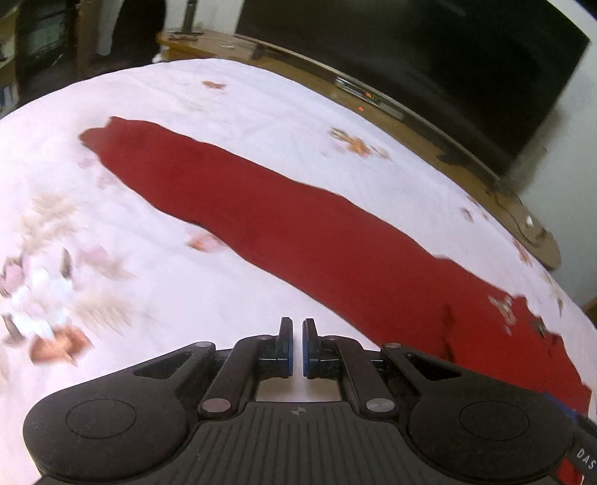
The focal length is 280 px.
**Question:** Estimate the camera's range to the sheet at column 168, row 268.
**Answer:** 18.6 cm from the camera.

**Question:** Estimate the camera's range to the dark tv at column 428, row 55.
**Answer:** 64.6 cm from the camera.

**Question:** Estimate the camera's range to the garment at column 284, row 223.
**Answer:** 24.6 cm from the camera.

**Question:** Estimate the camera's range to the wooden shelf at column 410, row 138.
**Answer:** 79.6 cm from the camera.

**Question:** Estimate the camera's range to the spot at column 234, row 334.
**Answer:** 17.6 cm from the camera.

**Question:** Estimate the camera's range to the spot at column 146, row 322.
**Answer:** 15.8 cm from the camera.

